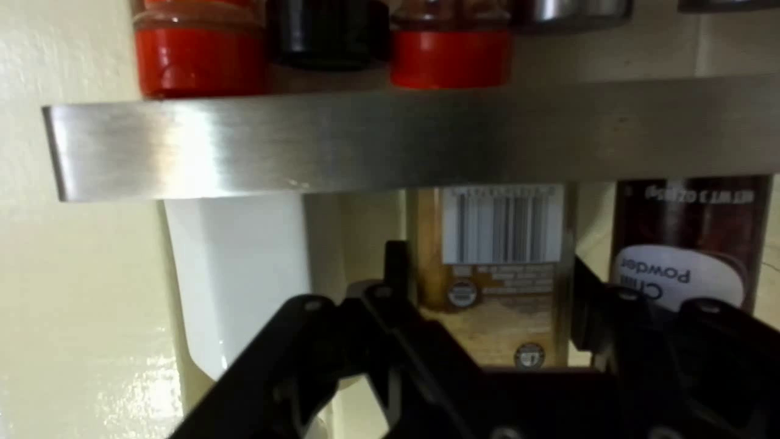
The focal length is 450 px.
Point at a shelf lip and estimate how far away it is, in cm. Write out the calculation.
Pixel: (365, 142)
Opposite edges: (411, 92), (415, 187)
Apparent span = √((415 - 411)² + (187 - 92)²) = 95 px
Physical span ≈ 2.4 cm
Distance = focal length · physical span / apparent span = 450 · 2.4 / 95 = 11.4 cm
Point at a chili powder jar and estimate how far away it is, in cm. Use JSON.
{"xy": [676, 269], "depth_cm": 13.6}
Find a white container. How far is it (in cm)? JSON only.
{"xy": [244, 269], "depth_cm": 14.5}
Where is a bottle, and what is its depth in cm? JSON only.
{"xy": [497, 305], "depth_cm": 13.3}
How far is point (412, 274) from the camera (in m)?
0.14
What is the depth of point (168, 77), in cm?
14.8
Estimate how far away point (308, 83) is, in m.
0.18
